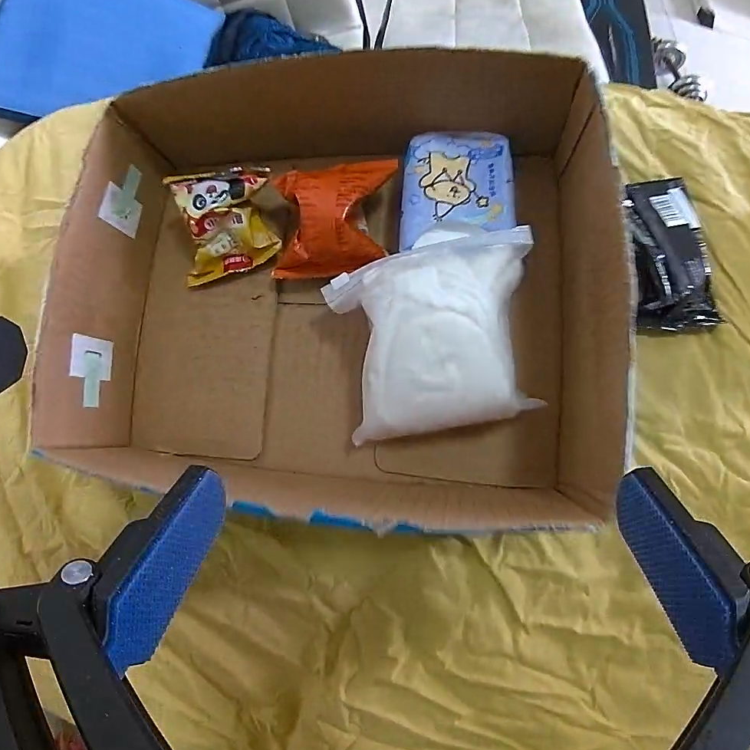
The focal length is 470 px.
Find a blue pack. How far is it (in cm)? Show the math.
Location: (462, 183)
Endpoints: (401, 193), (514, 185)
Size in the image = sqrt((514 - 401)^2 + (193 - 185)^2) = 113 px
Real size: about 6.8 cm
Depth = focal length * real size / size in the image = 470 * 6.8 / 113 = 28.3 cm
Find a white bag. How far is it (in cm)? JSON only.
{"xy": [442, 337], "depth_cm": 23.5}
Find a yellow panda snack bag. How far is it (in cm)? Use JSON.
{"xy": [224, 225], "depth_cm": 28.3}
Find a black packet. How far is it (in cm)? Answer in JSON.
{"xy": [669, 256], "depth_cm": 28.4}
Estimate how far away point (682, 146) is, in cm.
31.2
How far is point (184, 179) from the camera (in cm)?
28.1
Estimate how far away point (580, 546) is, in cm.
25.6
